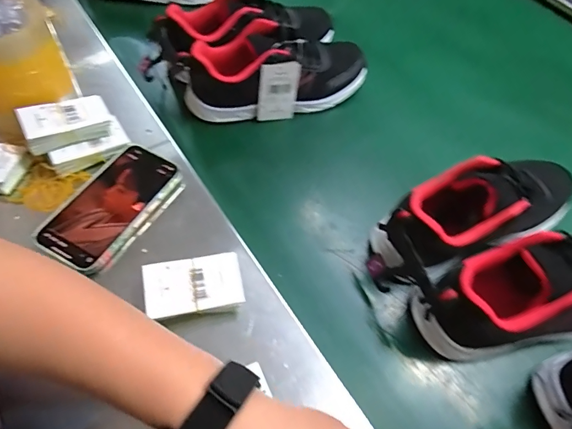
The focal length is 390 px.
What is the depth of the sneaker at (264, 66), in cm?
52.1
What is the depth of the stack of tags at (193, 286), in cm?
35.8
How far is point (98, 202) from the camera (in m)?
0.404
